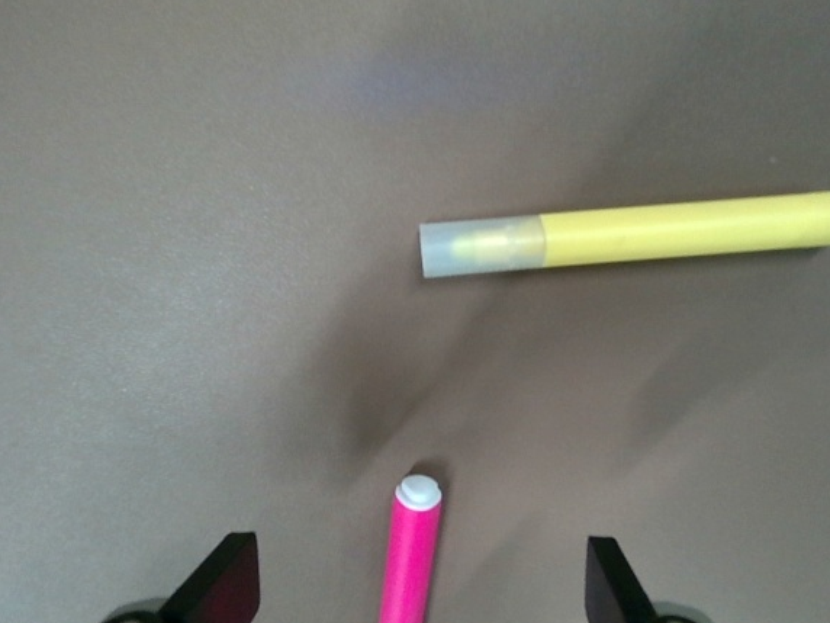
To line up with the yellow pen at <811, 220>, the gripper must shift right.
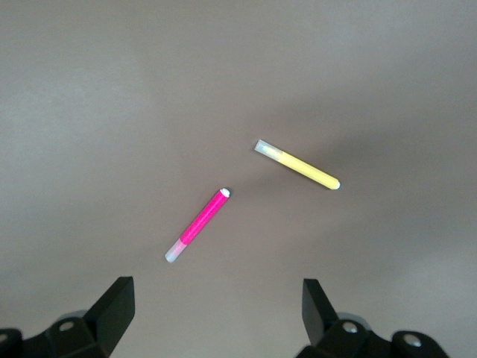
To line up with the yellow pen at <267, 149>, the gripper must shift right.
